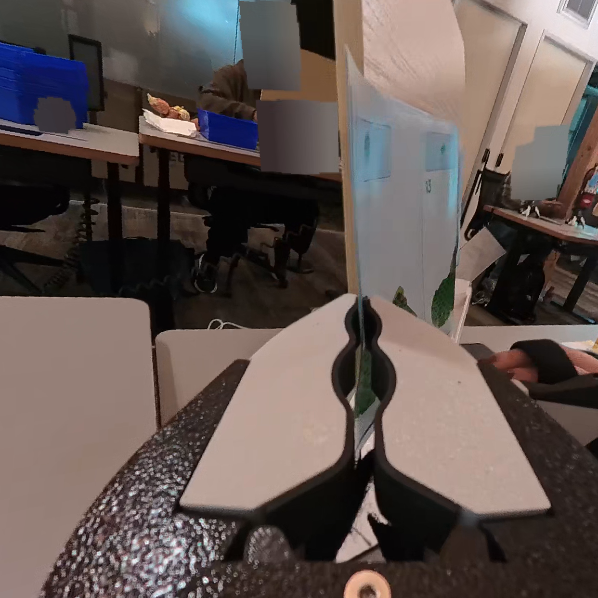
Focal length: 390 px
**Question:** How far is the pale-blue printed instruction booklet @ 403,185 from where the picture was taken in m? Number only.
**Answer:** 0.15

**Question:** what is distance of the light wooden board @ 393,0 to the camera
Measure in m. Number only.
**Answer:** 0.14

**Question:** dist the spot at 550,79 to the pale-blue printed instruction booklet @ 403,185 in m? Number only.
**Answer:** 5.63

**Question:** How far would I have to move to get from the light wooden board @ 393,0 to the spot at 595,73 in a straight line in m? Number only.
**Answer:** 6.37

**Question:** Which has the lower depth value, the spot at 147,178 or the spot at 595,73?
**Answer:** spot at 147,178

